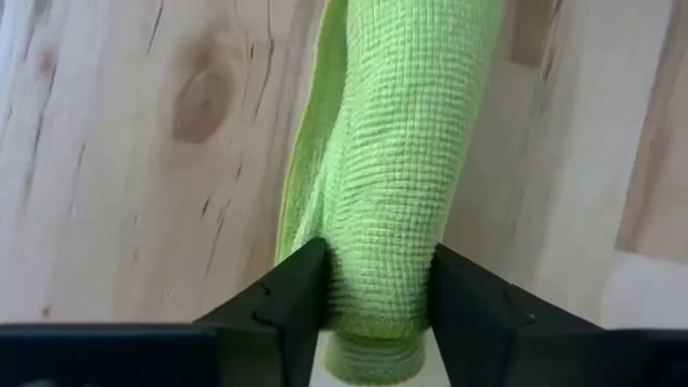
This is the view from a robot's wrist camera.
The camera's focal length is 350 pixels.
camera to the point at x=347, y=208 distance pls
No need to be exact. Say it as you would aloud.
ninety-seven millimetres
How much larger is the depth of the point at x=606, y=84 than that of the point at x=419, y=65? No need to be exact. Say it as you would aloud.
thirty-four millimetres
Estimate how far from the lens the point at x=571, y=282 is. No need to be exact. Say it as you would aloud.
one hundred twenty-eight millimetres
